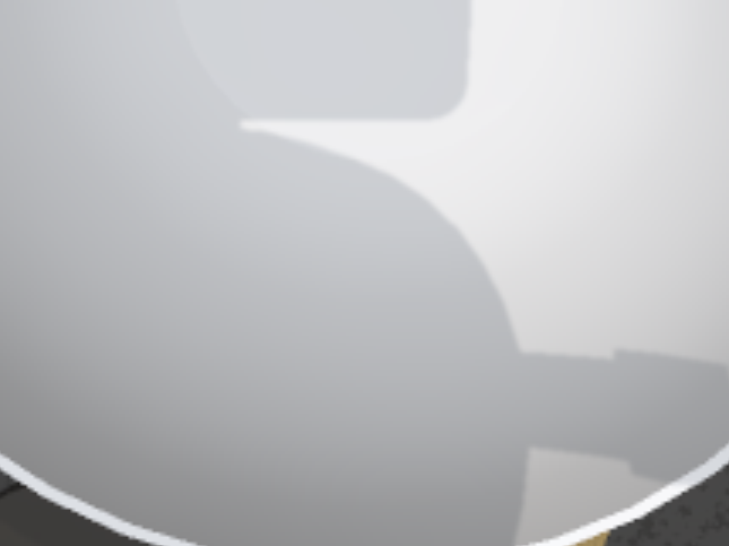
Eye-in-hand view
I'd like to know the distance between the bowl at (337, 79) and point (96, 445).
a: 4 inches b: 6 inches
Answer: a
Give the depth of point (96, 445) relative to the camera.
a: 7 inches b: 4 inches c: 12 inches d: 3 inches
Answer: c
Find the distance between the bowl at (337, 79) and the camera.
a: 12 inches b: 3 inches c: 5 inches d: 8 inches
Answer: a
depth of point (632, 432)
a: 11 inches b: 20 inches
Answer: a
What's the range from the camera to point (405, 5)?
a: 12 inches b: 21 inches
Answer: a
